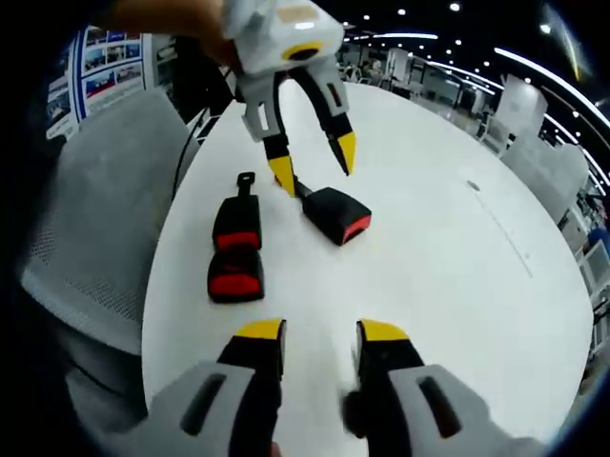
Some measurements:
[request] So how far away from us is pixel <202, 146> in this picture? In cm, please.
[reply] approx. 38.9 centimeters
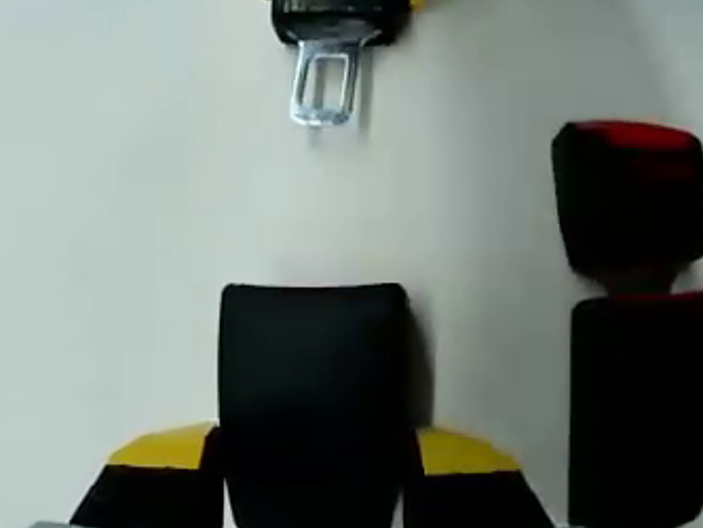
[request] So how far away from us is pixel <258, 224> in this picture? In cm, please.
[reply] approx. 15.1 centimeters
